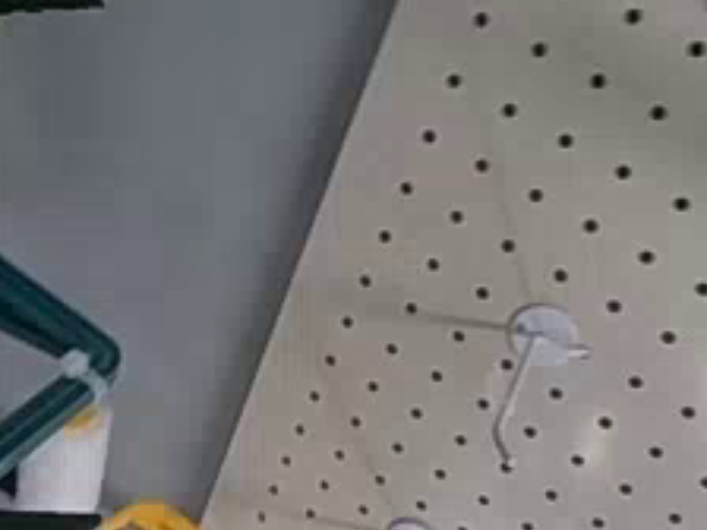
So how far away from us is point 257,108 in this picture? 15.5 inches
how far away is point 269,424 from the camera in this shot 17.1 inches
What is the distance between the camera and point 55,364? 21.8 inches
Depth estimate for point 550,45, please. 11.2 inches
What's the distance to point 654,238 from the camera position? 11.5 inches
